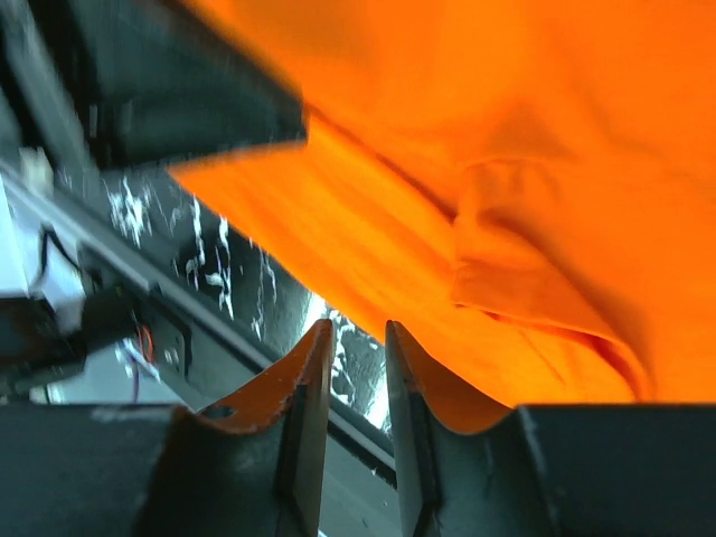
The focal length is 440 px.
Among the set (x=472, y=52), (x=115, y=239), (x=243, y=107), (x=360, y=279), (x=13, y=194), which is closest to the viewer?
(x=243, y=107)

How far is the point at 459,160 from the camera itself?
0.662 feet

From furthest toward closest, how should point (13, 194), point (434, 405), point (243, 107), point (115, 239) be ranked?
point (13, 194) → point (115, 239) → point (243, 107) → point (434, 405)

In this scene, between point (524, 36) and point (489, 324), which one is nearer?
point (524, 36)

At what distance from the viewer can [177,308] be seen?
0.428 metres

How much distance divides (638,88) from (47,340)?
449 millimetres

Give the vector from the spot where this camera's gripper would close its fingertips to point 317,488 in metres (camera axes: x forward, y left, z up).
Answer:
(-0.040, 0.010, -0.035)

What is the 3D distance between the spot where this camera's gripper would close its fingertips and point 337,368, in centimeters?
17.6

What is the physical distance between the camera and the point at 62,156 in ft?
0.480

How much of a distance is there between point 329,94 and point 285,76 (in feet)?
0.109

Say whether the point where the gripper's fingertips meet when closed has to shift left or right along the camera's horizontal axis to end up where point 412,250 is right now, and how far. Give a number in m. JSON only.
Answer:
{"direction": "right", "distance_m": 0.029}

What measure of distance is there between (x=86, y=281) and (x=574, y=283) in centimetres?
53.4

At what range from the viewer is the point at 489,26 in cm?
17.8

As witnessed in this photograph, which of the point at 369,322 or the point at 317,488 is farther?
the point at 369,322

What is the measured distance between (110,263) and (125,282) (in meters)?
0.037

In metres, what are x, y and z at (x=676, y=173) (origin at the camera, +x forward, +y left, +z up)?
(0.156, -0.113, 0.036)

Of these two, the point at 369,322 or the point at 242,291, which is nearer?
the point at 369,322

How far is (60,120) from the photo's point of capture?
0.458 ft

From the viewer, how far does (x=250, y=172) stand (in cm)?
29.6

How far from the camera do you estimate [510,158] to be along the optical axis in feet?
0.596

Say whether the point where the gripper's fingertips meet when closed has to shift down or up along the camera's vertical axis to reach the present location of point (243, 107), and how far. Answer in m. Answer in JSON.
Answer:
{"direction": "up", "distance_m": 0.080}

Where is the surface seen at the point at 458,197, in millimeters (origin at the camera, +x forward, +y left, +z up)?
(212, -46, 37)

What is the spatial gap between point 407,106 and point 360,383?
0.611 feet

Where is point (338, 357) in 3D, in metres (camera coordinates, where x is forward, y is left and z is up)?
(0.313, 0.017, -0.060)

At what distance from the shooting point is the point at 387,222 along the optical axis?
241mm

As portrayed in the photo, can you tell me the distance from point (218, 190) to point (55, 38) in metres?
0.191

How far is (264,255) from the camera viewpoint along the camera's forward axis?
12.68 inches
